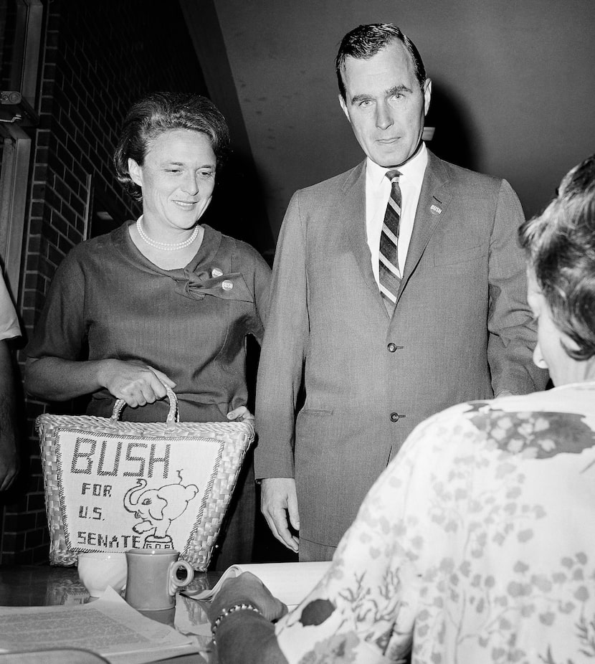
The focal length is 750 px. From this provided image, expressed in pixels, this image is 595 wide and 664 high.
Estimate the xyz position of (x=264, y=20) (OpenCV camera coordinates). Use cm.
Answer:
(-24, -227, 546)

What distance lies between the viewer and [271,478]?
5.80ft

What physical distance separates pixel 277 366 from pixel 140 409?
0.38m

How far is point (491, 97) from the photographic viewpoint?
20.4 ft

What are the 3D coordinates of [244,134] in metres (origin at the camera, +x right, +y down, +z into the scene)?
(-0.51, -1.88, 7.12)

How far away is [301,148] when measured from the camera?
23.9 ft

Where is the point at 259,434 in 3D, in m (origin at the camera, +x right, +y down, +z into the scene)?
(-0.09, 0.25, 1.79)

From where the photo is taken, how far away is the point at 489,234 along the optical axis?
1771 mm

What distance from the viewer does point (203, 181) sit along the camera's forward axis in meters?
2.08

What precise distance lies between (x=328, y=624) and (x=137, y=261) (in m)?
1.48

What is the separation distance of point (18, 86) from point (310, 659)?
118 inches

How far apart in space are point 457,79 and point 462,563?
5.92 m

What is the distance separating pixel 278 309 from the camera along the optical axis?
72.7 inches

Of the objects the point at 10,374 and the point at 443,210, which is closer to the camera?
the point at 443,210

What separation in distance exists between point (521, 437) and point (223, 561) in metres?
1.37

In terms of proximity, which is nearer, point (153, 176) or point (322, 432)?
point (322, 432)

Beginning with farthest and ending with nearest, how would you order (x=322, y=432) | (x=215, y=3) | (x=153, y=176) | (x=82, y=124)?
(x=215, y=3)
(x=82, y=124)
(x=153, y=176)
(x=322, y=432)

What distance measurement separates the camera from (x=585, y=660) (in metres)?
0.65

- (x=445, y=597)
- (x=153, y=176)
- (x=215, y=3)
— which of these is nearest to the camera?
(x=445, y=597)

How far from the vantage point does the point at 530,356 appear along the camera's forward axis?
162cm

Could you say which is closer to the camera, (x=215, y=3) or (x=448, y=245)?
(x=448, y=245)

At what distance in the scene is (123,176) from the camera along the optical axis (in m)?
2.16

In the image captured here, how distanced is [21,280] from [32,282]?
0.04 metres
